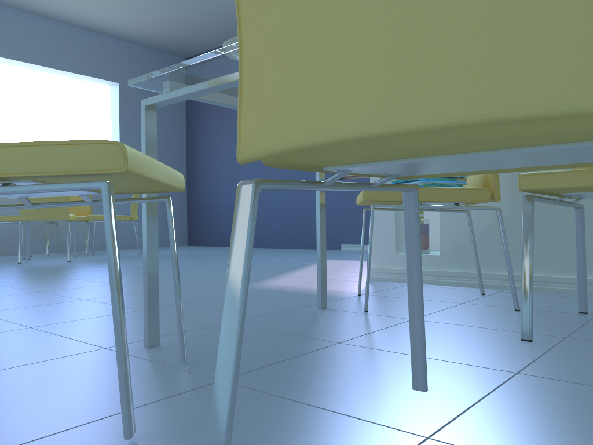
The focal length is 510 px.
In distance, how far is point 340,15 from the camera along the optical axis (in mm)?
399

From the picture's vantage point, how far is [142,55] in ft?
20.8

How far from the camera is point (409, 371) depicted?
0.94 metres

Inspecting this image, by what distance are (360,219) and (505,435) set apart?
4446mm

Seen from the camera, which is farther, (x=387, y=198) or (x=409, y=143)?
(x=387, y=198)

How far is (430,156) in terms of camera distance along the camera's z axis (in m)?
0.47

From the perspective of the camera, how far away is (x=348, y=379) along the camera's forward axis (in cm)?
89

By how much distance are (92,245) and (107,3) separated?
8.13 feet

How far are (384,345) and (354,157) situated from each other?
2.51 ft

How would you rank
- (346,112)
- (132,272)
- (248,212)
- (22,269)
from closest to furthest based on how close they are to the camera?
1. (346,112)
2. (248,212)
3. (132,272)
4. (22,269)

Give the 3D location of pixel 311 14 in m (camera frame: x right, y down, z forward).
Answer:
(0.01, -0.17, 0.42)

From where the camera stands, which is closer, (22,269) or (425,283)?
(425,283)

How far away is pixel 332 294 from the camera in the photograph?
1978 mm

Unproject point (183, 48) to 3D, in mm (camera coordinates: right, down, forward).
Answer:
(-1420, -2187, 6475)

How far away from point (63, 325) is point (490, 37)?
139 centimetres

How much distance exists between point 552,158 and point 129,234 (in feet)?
20.1

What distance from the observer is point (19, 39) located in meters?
5.25

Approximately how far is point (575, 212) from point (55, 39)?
5650 mm

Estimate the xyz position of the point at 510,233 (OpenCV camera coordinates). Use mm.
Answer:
(839, 42, 2014)

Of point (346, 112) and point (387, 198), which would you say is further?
point (387, 198)

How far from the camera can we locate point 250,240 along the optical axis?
0.47 metres

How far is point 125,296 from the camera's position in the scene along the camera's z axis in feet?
6.50

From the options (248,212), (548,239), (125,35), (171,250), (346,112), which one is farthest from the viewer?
(125,35)
